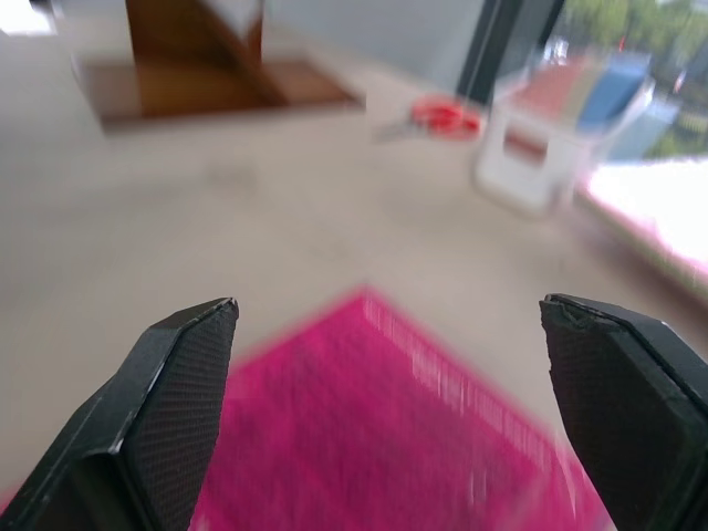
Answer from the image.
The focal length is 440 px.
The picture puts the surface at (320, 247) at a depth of 10.9 in.
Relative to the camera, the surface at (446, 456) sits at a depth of 6.8 in.
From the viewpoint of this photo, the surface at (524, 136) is 13.6 in away.
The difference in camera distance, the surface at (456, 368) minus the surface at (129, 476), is 5.8 in.
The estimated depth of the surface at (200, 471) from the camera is 3.0 in.
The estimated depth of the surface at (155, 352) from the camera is 2.8 in.
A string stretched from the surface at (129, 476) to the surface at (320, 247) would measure 8.8 in.
